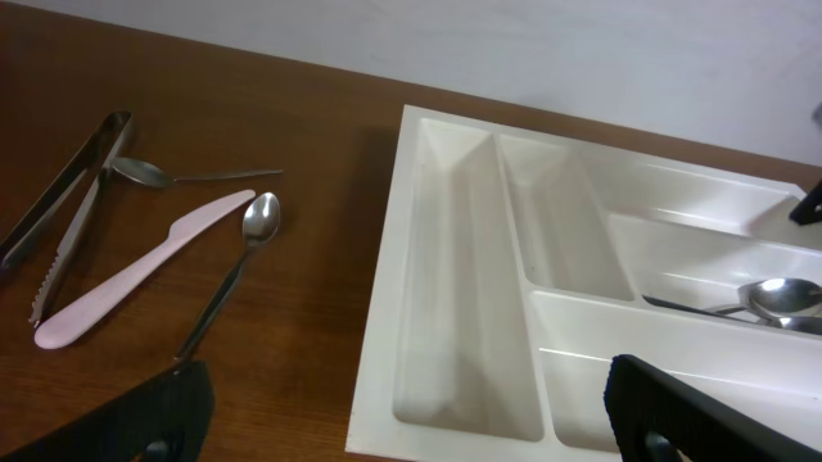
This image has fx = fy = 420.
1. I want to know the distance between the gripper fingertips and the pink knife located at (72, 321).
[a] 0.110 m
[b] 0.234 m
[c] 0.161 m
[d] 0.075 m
b
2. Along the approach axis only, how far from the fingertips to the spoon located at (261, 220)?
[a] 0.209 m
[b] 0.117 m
a
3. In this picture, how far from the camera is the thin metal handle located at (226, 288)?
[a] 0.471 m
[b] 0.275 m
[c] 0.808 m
b
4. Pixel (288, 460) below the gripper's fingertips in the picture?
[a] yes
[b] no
a
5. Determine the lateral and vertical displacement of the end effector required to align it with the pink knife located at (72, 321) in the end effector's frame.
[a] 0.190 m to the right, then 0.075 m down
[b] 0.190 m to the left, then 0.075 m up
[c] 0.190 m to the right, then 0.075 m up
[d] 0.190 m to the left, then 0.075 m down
d
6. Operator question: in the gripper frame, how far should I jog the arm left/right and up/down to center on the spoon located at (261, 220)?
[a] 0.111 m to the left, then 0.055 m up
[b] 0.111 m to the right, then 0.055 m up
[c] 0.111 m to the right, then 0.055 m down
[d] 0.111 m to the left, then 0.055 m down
d
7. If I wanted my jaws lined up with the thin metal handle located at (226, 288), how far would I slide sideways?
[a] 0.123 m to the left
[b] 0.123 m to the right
a
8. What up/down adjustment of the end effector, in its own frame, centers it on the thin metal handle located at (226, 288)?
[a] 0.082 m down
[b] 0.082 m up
a
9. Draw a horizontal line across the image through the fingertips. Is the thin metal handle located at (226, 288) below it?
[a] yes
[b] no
b
